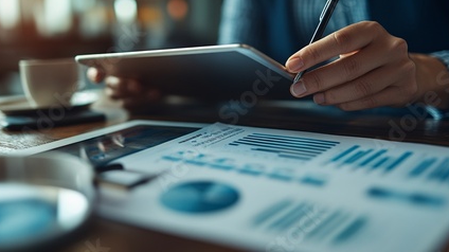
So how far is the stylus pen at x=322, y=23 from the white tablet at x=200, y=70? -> 5.8 in
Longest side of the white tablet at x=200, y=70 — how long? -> 9.9 in
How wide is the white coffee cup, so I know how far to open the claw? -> 3.1 in
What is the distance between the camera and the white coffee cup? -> 29.8 in
